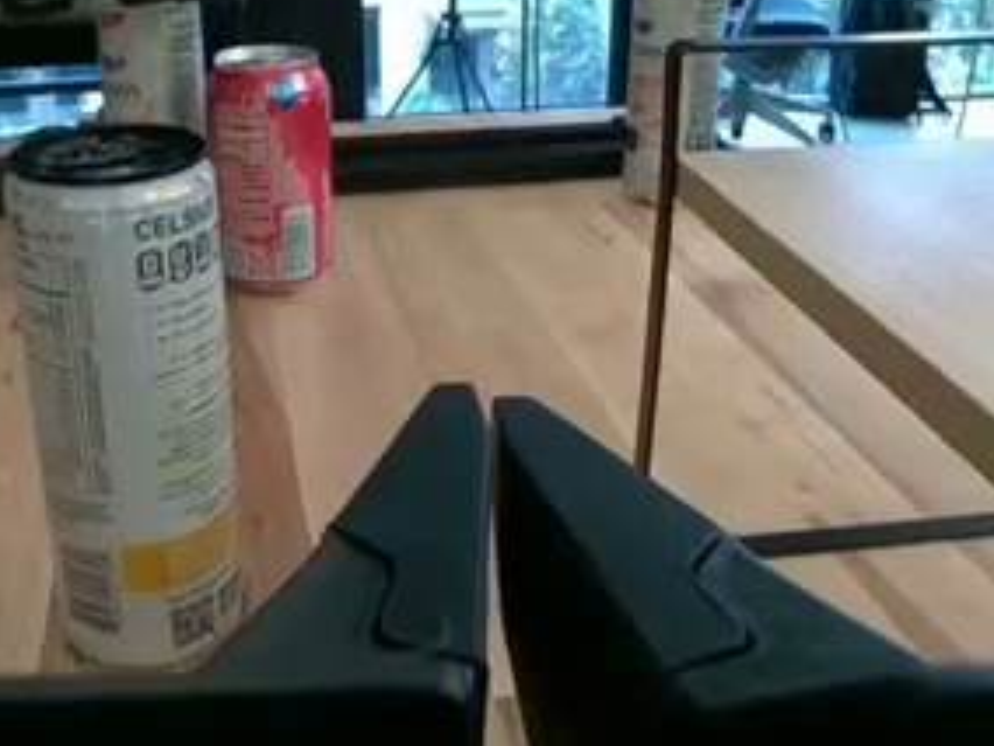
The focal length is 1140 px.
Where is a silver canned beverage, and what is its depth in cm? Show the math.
Position in the image: (113, 190)
Edge pixels: (31, 405), (229, 387)
Size in the image = sqrt((229 - 31)**2 + (405 - 387)**2) = 199 px
Physical size ~ 5.5 cm
Depth = focal length * physical size / size in the image = 1140 * 5.5 / 199 = 31.5 cm
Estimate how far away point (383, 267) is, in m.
0.64
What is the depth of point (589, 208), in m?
0.74
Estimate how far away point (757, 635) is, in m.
0.06
